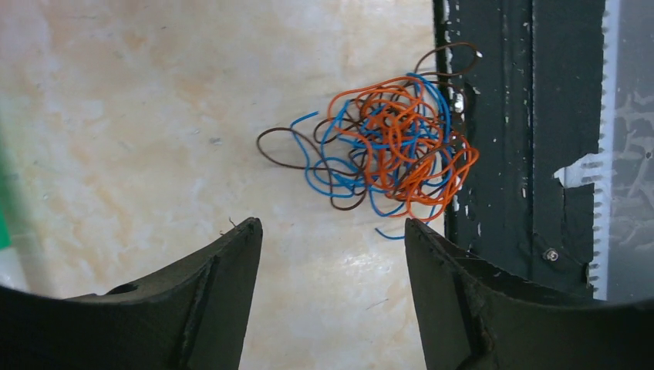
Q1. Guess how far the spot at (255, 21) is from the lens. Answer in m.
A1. 0.23 m, roughly.

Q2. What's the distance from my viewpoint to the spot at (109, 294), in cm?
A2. The camera is 7 cm from the spot at (109, 294).

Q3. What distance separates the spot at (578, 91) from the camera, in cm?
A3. That's 25 cm.

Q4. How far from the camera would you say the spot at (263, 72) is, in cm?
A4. Around 23 cm.

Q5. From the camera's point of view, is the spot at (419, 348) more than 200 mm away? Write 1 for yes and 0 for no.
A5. 1

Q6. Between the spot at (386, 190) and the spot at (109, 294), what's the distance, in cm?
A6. That's roughly 19 cm.

